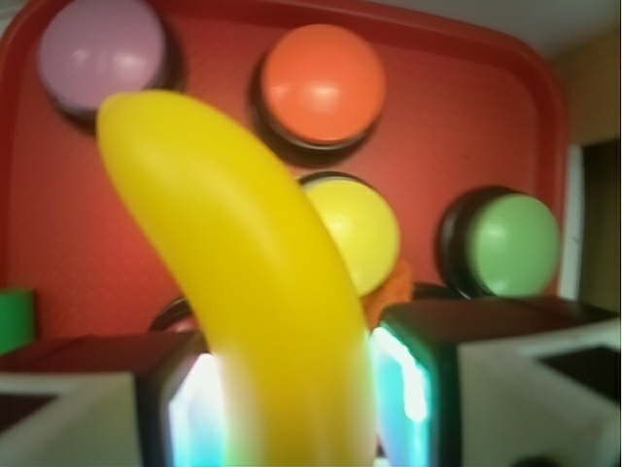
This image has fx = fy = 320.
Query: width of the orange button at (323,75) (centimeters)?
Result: I'd estimate 6.8 centimeters.
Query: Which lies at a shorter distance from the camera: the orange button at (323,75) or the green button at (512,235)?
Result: The orange button, it seems.
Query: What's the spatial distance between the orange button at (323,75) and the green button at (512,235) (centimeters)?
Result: Somewhere around 15.8 centimeters.
